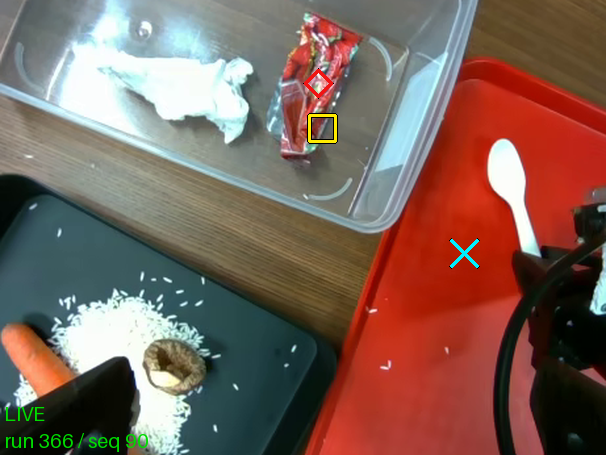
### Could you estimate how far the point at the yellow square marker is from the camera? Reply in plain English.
I'd estimate 34.3 centimetres.

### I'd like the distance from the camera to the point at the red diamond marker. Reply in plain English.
The point at the red diamond marker sits about 32.8 centimetres away.

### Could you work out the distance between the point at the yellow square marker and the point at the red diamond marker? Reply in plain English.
Somewhere around 3.5 centimetres.

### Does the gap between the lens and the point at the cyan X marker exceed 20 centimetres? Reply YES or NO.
YES

